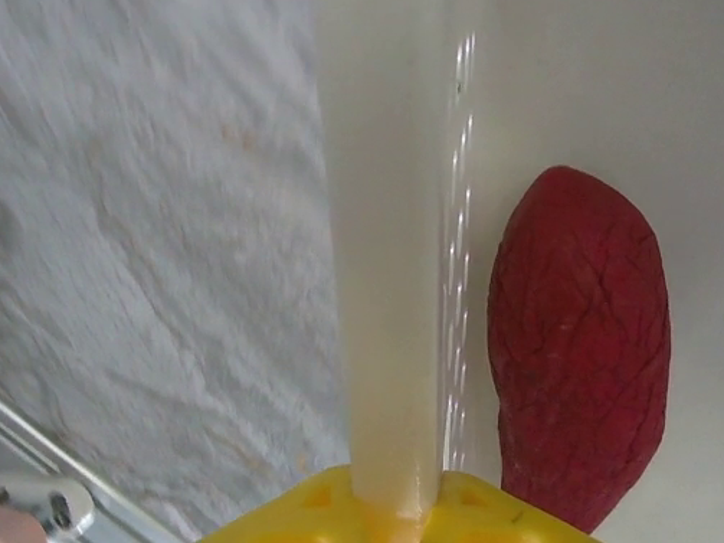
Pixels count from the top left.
In this image, the depth of the spot at <468, 245> is roughly 0.164 m.
Looking through the camera, the spot at <513, 26> is about 0.141 m away.
From the lens, the spot at <708, 424> is about 0.167 m away.
For the spot at <326, 294> versus the spot at <641, 274>, the deeper object is the spot at <326, 294>.
